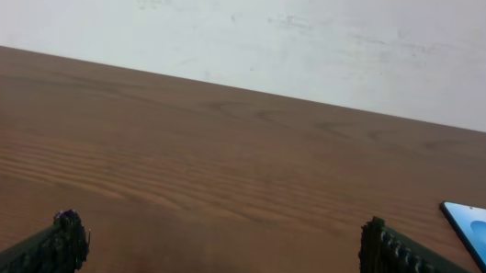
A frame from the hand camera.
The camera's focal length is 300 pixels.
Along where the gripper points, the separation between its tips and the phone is 19.7 cm.
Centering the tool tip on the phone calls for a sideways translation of 31.4 cm to the right.
